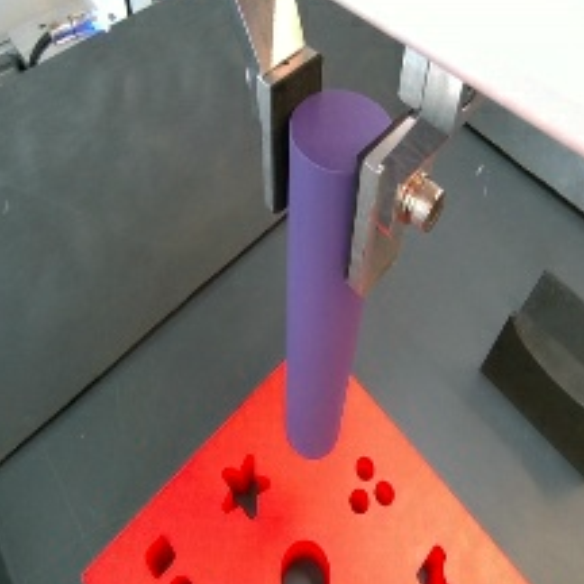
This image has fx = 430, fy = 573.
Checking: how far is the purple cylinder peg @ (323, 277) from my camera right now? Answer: Somewhere near 157 mm.
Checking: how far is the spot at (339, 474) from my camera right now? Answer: Somewhere near 321 mm.
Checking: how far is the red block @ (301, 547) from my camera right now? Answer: Somewhere near 310 mm.
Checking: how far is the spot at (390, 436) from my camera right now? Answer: Somewhere near 334 mm.
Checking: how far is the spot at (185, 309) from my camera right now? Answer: Somewhere near 453 mm.
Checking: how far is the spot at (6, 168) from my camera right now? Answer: Somewhere near 362 mm.
